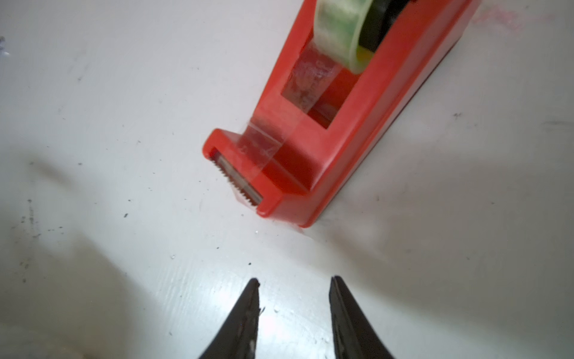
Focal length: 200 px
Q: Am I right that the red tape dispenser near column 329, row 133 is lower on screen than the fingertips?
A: No
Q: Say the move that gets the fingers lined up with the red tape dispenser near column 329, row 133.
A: Right 1.8 cm / up 6.2 cm
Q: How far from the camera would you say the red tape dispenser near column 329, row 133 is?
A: 9.5 cm
